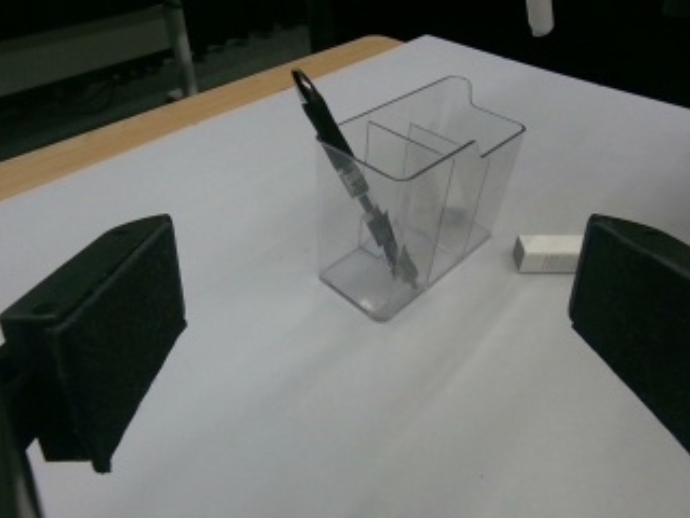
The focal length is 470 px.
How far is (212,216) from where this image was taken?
1.173 feet

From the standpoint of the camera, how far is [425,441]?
0.230 meters

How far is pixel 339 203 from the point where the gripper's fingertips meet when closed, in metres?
0.149

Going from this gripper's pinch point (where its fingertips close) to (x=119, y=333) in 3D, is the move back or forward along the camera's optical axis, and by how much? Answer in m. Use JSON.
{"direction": "back", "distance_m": 0.033}

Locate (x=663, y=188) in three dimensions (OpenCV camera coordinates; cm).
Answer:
(27.1, -6.0, 39.8)

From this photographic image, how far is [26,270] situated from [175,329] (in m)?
0.280

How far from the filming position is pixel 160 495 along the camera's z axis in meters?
0.208

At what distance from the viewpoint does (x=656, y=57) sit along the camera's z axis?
0.732 m

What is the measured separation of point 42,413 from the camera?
6.6cm

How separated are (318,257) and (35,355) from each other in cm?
26.5

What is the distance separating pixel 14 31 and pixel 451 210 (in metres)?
2.118

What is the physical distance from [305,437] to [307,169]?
0.245m

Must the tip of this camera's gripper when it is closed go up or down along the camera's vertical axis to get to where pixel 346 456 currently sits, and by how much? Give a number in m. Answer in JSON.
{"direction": "down", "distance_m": 0.099}

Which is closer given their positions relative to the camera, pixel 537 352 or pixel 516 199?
pixel 537 352

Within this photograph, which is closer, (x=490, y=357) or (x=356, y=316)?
(x=490, y=357)

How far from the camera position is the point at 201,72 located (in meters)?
2.264

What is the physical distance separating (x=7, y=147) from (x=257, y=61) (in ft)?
3.898

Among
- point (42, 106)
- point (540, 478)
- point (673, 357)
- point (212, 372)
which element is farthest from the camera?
point (42, 106)

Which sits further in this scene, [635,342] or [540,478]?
[540,478]

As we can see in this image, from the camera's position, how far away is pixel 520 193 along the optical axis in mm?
391

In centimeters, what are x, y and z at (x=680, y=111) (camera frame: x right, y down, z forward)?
(36.8, -16.2, 51.2)

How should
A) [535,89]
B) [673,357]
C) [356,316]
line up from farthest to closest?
[535,89]
[356,316]
[673,357]

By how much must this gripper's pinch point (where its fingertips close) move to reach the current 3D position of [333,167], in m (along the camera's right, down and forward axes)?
(-0.010, -0.043, 0.135)

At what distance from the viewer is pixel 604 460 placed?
22.5cm

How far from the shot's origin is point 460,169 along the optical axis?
249mm

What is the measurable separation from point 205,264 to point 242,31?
2480 millimetres

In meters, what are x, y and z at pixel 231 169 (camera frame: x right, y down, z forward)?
(-0.099, -0.078, 0.407)
